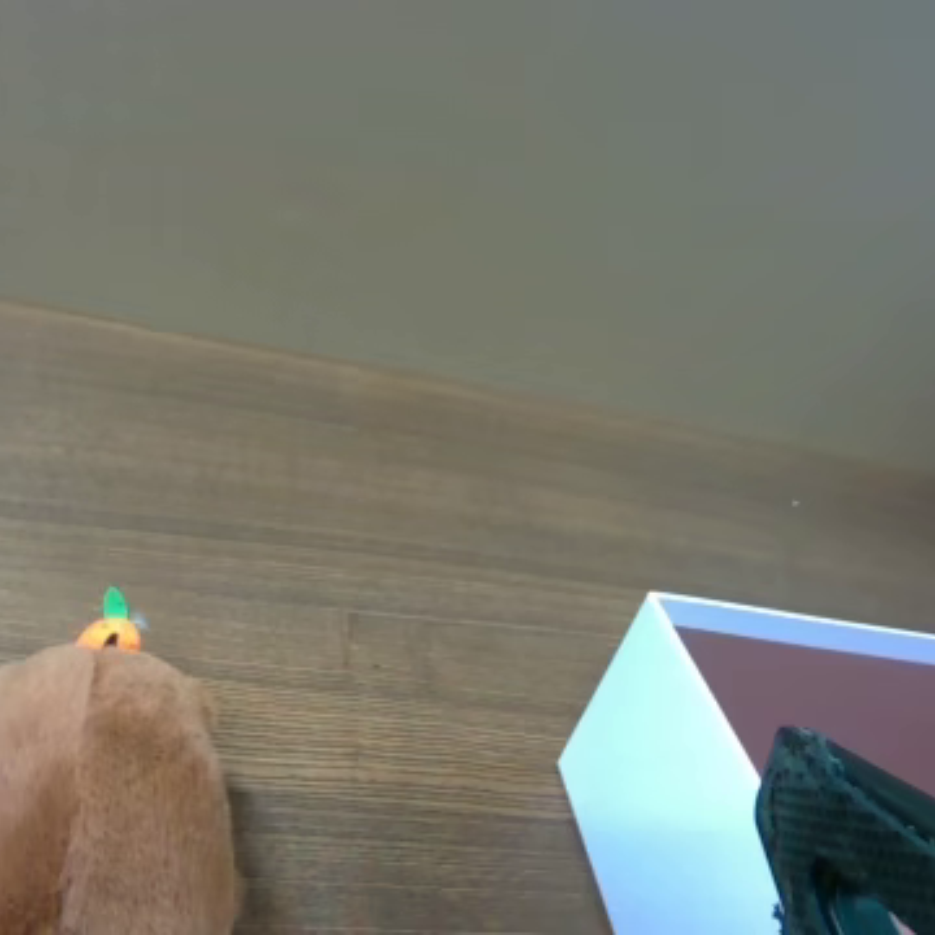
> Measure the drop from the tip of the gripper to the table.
I'd estimate 17.0 centimeters.
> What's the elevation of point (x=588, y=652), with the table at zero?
It's 0.0 centimeters up.
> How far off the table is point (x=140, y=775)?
Its height is 7.4 centimeters.
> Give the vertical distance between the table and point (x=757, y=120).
It's 22.8 centimeters up.
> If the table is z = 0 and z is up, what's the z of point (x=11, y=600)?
It's 0.0 centimeters up.
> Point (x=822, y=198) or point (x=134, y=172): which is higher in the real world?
It's point (x=822, y=198).
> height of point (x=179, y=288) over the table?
Its height is 3.1 centimeters.
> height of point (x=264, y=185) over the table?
It's 11.3 centimeters up.
